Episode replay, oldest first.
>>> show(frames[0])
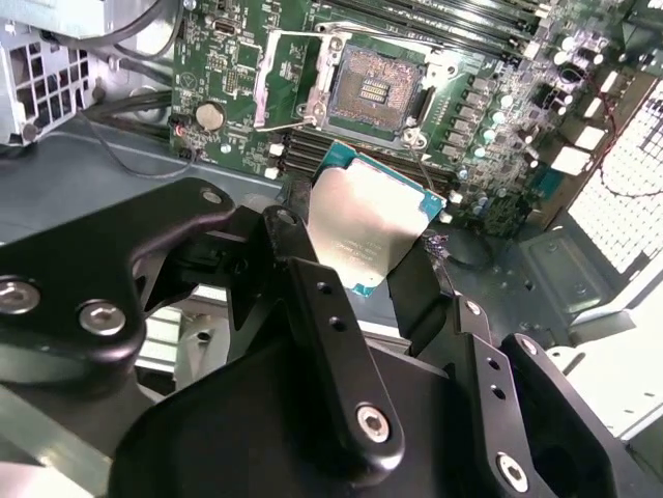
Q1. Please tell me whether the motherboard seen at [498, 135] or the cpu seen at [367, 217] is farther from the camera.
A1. The motherboard.

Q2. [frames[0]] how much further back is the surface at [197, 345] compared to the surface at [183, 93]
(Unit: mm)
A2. 138 mm.

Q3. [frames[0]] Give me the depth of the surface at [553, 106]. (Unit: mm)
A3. 294 mm.

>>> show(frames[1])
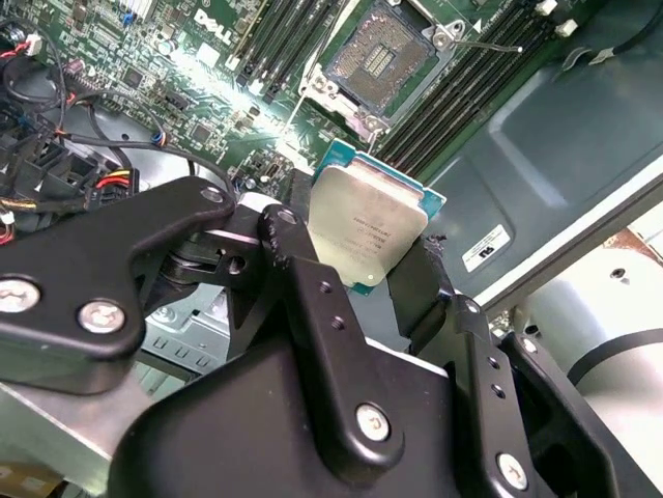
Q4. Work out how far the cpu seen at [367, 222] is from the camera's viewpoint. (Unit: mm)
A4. 144 mm.

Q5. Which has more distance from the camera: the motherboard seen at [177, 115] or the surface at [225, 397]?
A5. The motherboard seen at [177, 115].

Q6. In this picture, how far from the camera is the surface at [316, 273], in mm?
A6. 89 mm.

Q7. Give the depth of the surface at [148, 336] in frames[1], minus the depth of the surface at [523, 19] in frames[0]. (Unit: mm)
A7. 60 mm.

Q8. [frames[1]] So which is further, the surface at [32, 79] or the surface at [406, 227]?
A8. The surface at [32, 79].

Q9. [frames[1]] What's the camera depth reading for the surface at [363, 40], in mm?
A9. 269 mm.

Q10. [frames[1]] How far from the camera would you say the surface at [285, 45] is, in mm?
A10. 271 mm.

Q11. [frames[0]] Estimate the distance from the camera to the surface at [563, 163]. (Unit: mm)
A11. 294 mm.

